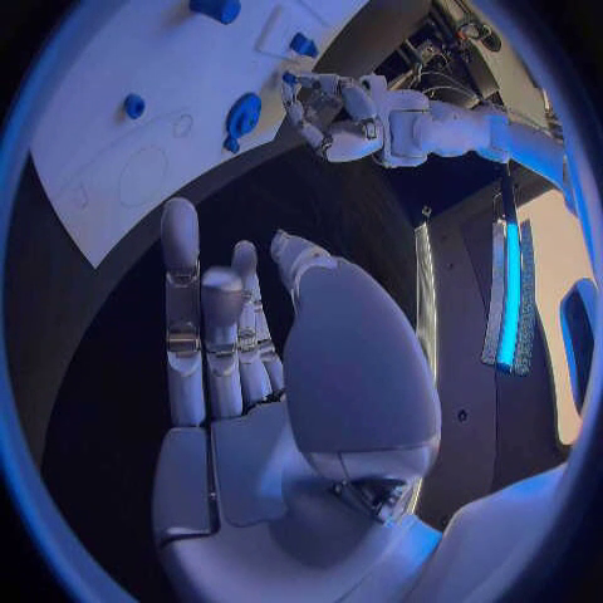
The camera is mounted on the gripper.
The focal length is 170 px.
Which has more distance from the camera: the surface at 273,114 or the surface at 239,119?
The surface at 273,114

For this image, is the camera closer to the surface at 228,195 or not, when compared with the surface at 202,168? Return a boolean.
False

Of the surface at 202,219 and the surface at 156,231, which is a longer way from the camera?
The surface at 202,219

